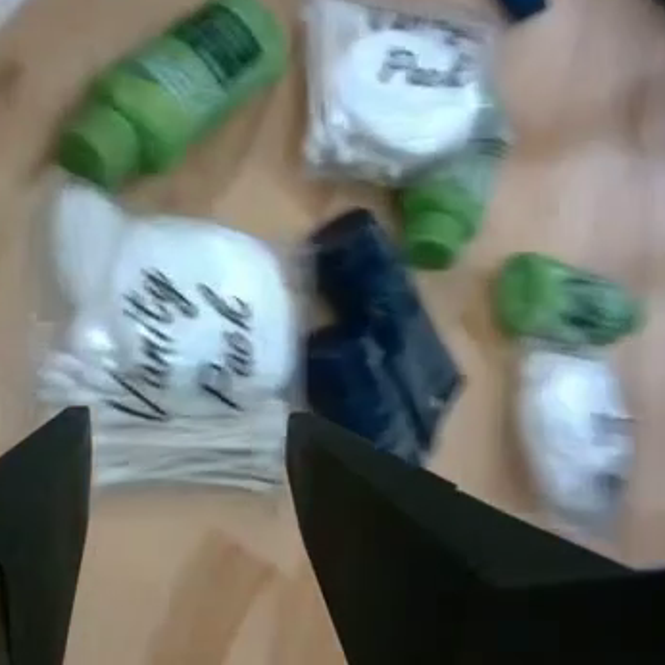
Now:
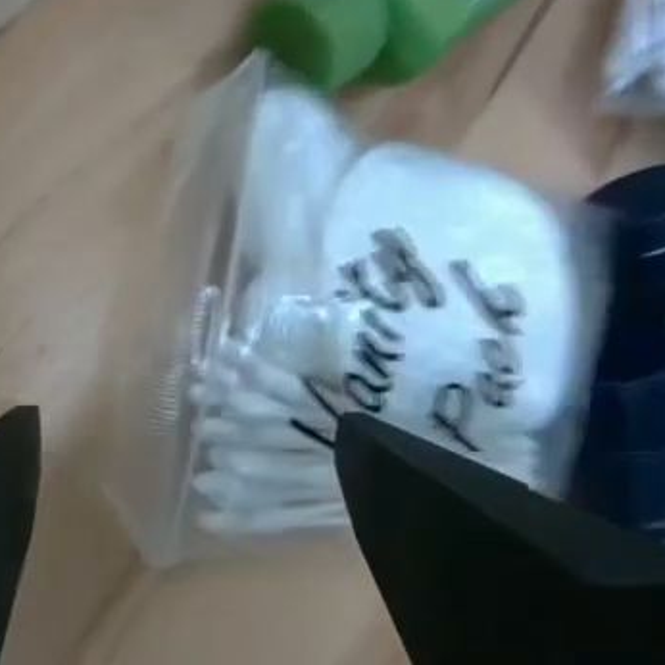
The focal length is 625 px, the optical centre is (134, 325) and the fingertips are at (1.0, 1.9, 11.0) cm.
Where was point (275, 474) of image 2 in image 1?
[110, 444]
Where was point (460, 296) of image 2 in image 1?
[208, 308]
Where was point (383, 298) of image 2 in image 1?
[157, 315]
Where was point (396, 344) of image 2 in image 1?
[170, 344]
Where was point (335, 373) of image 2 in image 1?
[134, 368]
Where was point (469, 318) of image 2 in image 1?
[216, 321]
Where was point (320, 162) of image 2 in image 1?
[104, 234]
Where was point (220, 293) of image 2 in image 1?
[52, 324]
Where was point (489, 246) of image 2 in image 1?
[223, 275]
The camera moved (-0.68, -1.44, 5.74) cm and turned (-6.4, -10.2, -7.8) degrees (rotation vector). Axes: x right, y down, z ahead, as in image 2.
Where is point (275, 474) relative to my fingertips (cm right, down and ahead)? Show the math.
Match in image 1: (110, 444)
Lens distortion: small
Without the rotation = (110, 444) rotated by (6.4, 10.2, 7.8) degrees = (210, 377)
Shift in y = 377 - 474 = -97 px
Pixels from centre = 377 - 325 = 52 px
Depth = (focal length * move down - pixels from centre * move ahead) / shift = (625 * (-1.44) - 52 * 5.74) / (-97) = (-900 - 298.48) / (-97) = -1198.48 / (-97) = 12.4 cm
Right of the camera = (x - centre x) * depth / focal length = (275 - 134) * 12.4 / 625 = 2.8 cm
Down from the camera = (y - centre y) * depth / focal length = (474 - 325) * 12.4 / 625 = 3.0 cm
Offset = (right, down, depth) - fingertips = (2.8, 3.0, 12.4) - (1.0, 1.9, 11.0) = (1.8, 1.1, 1.4) cm
Would closing now pinch that exact spot? maybe
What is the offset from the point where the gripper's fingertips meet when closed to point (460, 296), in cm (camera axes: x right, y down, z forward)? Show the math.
Match in image 1: (208, 308)
Lens distortion: small
Without the rotation = (208, 308) rotated by (6.4, 10.2, 7.8) degrees = (332, 254)
Shift in x = 332 - 460 = -128 px
Pixels from centre = 332 - 134 = 198 px
Depth = (focal length * move right - pixels from centre * move ahead) / shift = (625 * (-0.68) - 198 * 5.74) / (-128) = (-425 - 1136.52) / (-128) = -1561.52 / (-128) = 12.2 cm
Right of the camera = (x - centre x) * depth / focal length = (460 - 134) * 12.2 / 625 = 6.4 cm
Down from the camera = (y - centre y) * depth / focal length = (296 - 325) * 12.2 / 625 = -0.6 cm
Offset = (right, down, depth) - fingertips = (6.4, -0.6, 12.2) - (1.0, 1.9, 11.0) = (5.4, -2.5, 1.2) cm
Would closing now pinch that exact spot? no
